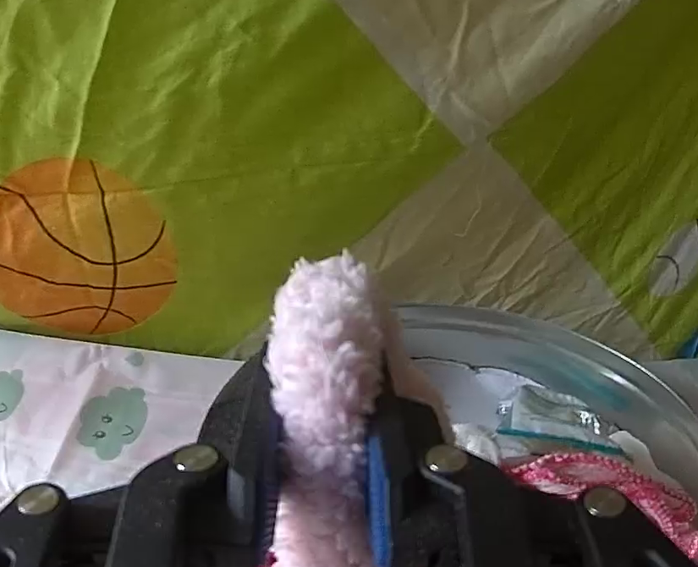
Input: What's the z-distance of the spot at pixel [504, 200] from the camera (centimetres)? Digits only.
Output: 33.4
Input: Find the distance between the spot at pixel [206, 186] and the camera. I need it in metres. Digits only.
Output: 0.286
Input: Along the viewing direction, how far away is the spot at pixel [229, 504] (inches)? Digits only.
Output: 3.0
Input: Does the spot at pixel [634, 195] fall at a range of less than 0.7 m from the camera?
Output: yes
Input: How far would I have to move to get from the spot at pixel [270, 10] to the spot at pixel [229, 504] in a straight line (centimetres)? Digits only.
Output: 23.7
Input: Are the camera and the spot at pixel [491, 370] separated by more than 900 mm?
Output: no
